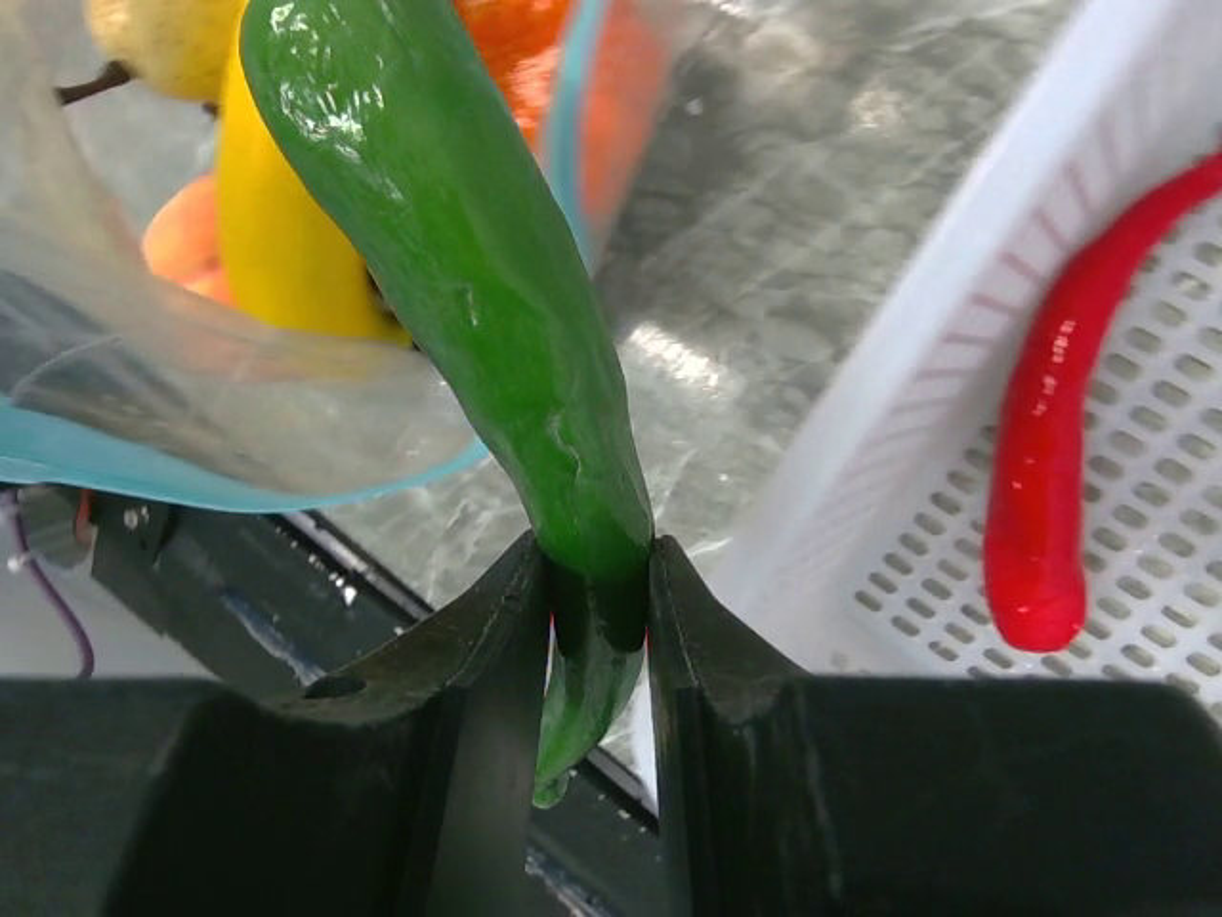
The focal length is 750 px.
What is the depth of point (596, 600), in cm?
12.7
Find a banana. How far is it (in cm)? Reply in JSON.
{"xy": [294, 272], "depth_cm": 19.7}
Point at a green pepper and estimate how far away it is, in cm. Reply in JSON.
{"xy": [384, 109], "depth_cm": 9.4}
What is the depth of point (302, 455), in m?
0.162
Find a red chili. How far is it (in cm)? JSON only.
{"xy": [1033, 530], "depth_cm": 22.6}
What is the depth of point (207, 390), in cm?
14.4
